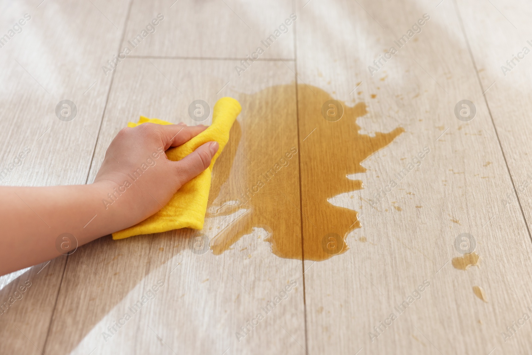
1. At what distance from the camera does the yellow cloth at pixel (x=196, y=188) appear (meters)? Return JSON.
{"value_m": 0.522}
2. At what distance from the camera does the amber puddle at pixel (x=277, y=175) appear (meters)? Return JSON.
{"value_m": 0.560}
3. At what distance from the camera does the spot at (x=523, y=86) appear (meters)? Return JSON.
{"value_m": 0.641}
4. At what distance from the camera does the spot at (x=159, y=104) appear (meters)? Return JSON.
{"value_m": 0.619}
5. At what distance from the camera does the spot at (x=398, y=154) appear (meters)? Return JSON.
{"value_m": 0.576}
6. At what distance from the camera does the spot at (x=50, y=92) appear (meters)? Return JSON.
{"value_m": 0.631}
